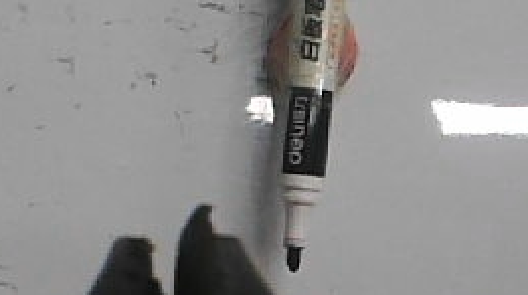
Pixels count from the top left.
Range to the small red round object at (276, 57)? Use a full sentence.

From the viewpoint of this photo, the small red round object at (276, 57) is 0.340 meters away.

